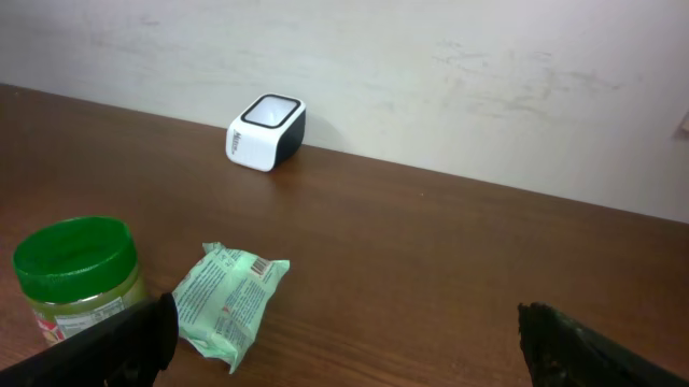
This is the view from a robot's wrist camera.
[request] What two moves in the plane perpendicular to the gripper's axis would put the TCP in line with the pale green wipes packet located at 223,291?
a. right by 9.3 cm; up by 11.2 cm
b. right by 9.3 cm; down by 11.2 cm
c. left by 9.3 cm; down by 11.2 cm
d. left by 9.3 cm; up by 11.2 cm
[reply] c. left by 9.3 cm; down by 11.2 cm
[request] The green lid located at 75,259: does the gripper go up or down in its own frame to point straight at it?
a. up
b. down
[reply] b. down
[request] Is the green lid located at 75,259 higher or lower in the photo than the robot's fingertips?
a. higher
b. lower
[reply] a. higher
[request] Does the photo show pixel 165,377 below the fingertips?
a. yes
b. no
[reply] a. yes
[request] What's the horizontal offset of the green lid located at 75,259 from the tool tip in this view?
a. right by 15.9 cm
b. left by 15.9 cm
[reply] b. left by 15.9 cm
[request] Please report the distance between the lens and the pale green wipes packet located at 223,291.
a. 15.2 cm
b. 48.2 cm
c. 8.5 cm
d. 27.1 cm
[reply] d. 27.1 cm
